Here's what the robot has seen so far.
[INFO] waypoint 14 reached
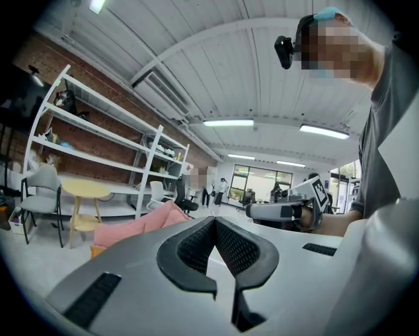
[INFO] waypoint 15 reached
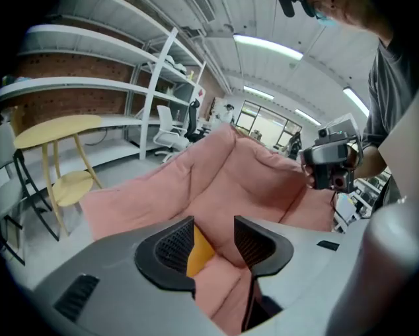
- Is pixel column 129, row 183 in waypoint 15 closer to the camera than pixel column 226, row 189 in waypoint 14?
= yes
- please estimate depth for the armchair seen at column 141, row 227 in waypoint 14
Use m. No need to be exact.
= 0.7
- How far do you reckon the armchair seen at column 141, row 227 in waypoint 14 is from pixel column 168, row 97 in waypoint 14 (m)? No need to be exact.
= 2.3
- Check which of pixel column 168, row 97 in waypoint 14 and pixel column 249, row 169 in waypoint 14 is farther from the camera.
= pixel column 249, row 169 in waypoint 14
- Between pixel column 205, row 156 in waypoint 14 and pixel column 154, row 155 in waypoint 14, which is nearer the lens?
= pixel column 154, row 155 in waypoint 14
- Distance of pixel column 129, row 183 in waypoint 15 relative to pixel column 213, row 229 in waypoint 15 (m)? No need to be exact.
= 0.4
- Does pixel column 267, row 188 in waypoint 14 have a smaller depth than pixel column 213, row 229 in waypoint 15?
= no
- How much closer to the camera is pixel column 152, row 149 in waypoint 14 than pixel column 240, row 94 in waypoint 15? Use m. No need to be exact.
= 2.6
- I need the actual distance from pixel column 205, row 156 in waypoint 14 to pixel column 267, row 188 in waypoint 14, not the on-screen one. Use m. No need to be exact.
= 3.8
